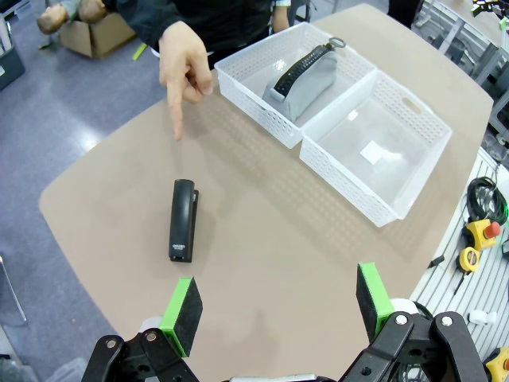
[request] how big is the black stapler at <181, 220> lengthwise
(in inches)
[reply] Approx. 4.6in.
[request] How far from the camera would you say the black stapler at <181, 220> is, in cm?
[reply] Approx. 39.7cm.
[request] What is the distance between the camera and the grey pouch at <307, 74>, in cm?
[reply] Approx. 52.3cm.
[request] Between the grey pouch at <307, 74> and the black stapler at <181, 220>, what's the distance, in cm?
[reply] Approx. 36.2cm.
